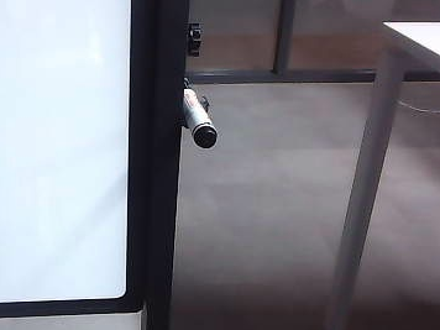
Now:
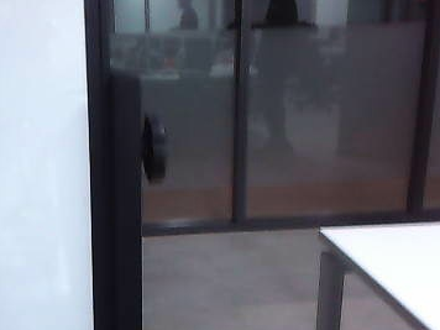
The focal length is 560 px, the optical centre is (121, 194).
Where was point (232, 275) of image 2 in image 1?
[269, 121]
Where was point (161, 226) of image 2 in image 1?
[196, 74]
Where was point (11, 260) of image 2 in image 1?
out of view
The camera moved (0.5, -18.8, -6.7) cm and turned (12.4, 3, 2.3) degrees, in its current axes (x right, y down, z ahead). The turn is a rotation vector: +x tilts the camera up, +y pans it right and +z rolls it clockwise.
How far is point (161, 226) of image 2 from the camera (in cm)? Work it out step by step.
Match in image 1: (196, 74)
Lens distortion: small
Corrected for the turn = (196, 74) rotated by (-12.4, -3, -2.3) degrees = (163, 195)
Disparity in y = 195 - 226 = -31 px
Pixels from centre = 195 - 194 = 1 px
Depth = (focal length * move down - pixels from centre * move ahead) / disparity = (560 * (-18.8) - 1 * (-6.7)) / (-31) = (-10528 - (-6.7)) / (-31) = -10521.3 / (-31) = 339.4 cm
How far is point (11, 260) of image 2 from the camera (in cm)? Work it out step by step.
Match in image 1: out of view, so can't triangulate
Depth: about 42.1 cm
